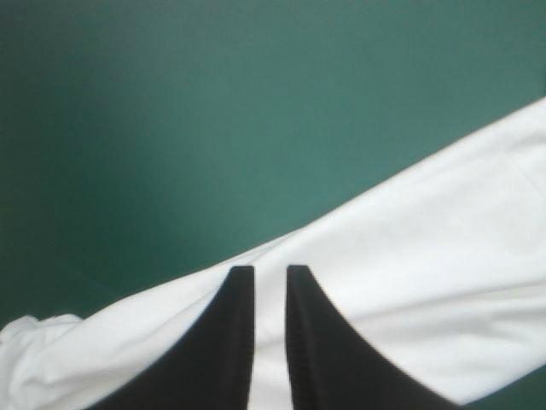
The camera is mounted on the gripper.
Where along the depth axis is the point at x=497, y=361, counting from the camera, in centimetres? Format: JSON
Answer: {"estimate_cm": 29.0}
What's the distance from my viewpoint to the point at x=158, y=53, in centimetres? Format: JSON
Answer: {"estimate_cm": 32.4}
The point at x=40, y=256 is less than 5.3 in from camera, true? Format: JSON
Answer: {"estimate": false}
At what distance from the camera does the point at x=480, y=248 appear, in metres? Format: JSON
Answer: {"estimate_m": 0.306}
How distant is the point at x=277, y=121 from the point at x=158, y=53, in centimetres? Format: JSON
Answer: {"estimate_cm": 10.5}
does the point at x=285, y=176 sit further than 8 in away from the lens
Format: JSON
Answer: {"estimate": true}
